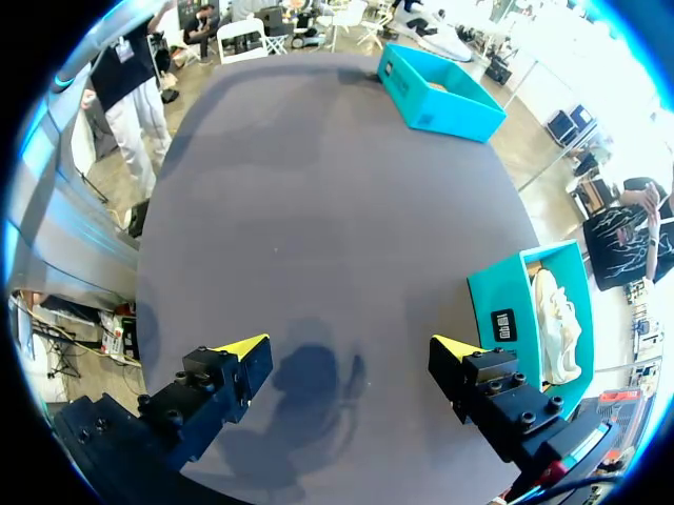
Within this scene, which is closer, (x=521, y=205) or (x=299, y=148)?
(x=299, y=148)

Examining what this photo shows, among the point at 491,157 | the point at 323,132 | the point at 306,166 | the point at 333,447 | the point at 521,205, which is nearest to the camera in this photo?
the point at 333,447

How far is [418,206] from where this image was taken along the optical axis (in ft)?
1.381

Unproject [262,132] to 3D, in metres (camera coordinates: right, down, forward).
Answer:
(-0.207, -0.294, 0.425)

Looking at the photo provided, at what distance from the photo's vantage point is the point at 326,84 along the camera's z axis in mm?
529

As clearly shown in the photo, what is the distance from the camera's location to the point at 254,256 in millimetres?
337

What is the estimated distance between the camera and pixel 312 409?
0.905ft

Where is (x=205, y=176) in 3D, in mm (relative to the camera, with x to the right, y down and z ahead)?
(-304, -172, 366)

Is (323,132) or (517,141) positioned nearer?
(323,132)

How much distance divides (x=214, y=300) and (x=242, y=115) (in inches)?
18.35

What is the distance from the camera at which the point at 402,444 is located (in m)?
0.273

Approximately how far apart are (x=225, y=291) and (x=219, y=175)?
0.243m

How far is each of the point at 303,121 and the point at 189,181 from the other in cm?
30.0

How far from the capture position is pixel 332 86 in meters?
0.528

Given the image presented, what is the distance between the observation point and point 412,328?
342mm

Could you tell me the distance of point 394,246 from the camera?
38.3cm

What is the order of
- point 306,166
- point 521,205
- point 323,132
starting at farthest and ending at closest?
1. point 521,205
2. point 323,132
3. point 306,166

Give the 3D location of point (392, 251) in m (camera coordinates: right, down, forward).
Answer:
(0.070, -0.012, 0.380)

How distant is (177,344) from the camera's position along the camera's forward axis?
0.263m

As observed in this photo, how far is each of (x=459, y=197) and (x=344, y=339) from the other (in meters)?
0.392

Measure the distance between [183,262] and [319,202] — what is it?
272mm

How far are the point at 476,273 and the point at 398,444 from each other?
0.339 metres

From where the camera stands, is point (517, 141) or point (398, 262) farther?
point (517, 141)
